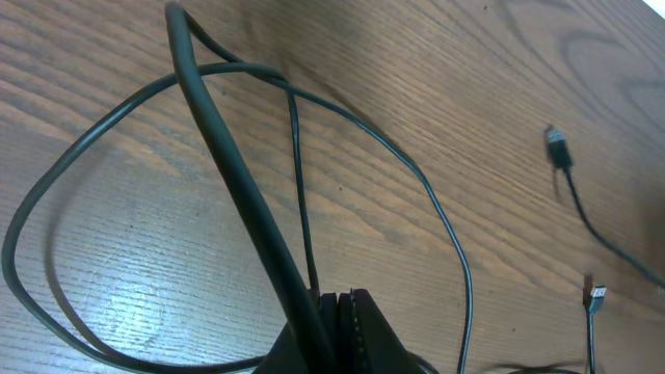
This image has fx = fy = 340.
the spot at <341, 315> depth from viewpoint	3.2 inches
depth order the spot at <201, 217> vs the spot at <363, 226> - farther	the spot at <363, 226>
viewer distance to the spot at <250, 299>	9.5 inches
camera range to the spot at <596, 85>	14.3 inches
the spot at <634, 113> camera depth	15.2 inches
